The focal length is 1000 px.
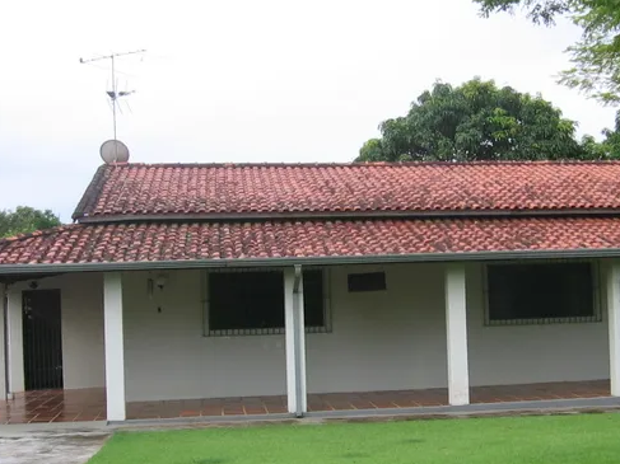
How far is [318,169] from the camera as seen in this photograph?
2116 centimetres

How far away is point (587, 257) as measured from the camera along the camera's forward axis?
1532 centimetres

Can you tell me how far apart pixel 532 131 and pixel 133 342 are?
61.1 feet

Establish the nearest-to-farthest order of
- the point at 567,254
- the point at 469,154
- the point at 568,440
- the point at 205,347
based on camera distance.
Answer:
the point at 568,440 < the point at 567,254 < the point at 205,347 < the point at 469,154

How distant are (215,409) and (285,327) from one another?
1721 millimetres

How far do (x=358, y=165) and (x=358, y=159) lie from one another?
14.6m

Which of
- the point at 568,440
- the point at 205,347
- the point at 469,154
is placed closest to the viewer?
the point at 568,440

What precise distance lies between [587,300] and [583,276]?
468 mm

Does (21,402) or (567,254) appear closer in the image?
(567,254)

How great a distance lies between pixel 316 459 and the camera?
412 inches

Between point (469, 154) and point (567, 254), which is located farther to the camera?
point (469, 154)

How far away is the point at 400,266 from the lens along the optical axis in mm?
17963

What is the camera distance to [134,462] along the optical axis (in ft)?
36.1

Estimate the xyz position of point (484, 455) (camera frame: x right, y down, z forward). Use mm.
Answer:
(1791, 2308, 10115)

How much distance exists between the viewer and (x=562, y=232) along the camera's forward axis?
1629cm

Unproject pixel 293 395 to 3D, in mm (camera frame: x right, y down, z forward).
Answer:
(-248, 2478, 15087)

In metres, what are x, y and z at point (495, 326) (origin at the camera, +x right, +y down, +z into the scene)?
(3.39, 1.72, 18.04)

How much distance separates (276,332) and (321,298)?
0.99 metres

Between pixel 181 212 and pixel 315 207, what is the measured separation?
2274mm

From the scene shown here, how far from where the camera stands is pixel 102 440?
44.0ft

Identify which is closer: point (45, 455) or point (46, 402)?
point (45, 455)

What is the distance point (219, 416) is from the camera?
50.1 feet

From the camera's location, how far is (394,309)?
18.1 metres
